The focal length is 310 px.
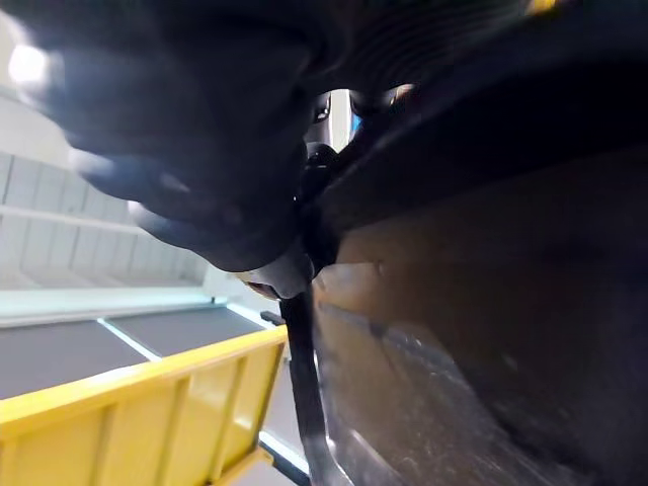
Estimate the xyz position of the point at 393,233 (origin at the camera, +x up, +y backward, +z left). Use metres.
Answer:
(0.005, -0.077, -0.019)

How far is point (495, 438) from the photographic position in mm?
75

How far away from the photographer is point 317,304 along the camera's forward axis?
126 mm

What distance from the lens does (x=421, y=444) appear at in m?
0.101

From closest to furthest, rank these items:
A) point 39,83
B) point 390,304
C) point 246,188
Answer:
point 39,83, point 246,188, point 390,304

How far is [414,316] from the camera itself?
0.282ft

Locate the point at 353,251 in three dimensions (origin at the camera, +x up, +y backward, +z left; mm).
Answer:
(1, -88, -11)

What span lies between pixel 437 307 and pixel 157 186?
7.2 centimetres

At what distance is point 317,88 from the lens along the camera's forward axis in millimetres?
58

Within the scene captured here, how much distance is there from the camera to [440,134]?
47 mm

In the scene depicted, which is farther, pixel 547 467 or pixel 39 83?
pixel 547 467

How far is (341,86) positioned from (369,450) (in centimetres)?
13.4

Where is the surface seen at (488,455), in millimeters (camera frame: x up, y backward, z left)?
(-52, -79, -44)

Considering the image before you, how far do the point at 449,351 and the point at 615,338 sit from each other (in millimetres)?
35

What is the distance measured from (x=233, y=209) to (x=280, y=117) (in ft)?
0.077

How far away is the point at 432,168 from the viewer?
0.057m

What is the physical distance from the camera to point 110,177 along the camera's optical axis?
60 millimetres

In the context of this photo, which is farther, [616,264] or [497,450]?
[497,450]

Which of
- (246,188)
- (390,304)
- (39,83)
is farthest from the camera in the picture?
(390,304)

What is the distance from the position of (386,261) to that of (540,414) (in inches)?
1.86

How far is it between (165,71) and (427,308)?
7.6 cm

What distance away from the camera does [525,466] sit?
71mm
